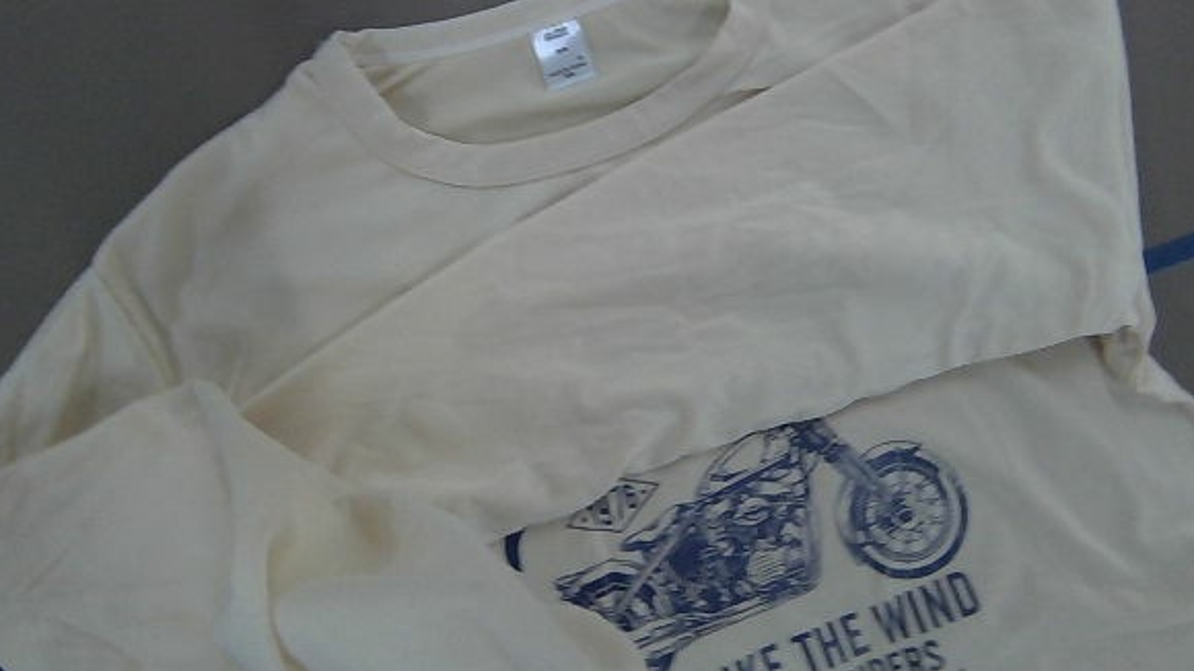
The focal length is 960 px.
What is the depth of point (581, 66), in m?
0.402
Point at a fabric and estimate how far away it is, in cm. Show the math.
Location: (748, 332)
Opposite edges: (58, 308), (1149, 308)
Span in the image = 1149 - 58 = 1091 px
True span: about 45.2 cm
Depth = focal length * true span / span in the image = 960 * 45.2 / 1091 = 39.8 cm
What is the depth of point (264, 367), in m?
0.396
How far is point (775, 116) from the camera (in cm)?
40.1
